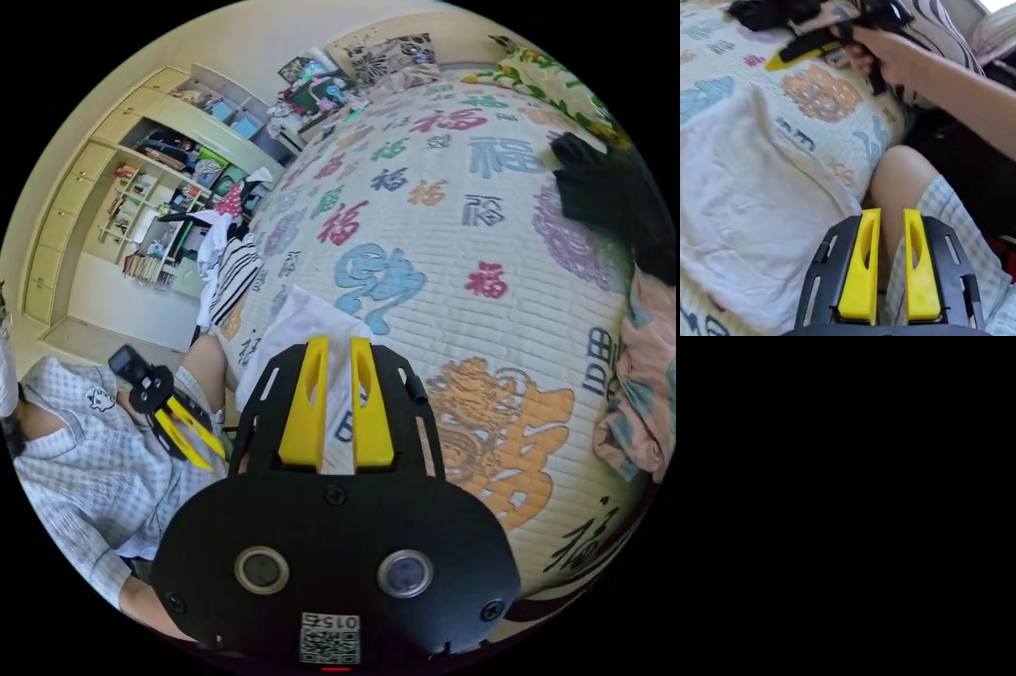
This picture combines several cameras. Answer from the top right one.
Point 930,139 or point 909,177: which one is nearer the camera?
Point 909,177.
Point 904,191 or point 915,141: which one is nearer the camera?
Point 904,191.
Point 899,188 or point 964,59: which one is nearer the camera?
Point 899,188.
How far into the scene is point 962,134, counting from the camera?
45.5cm.
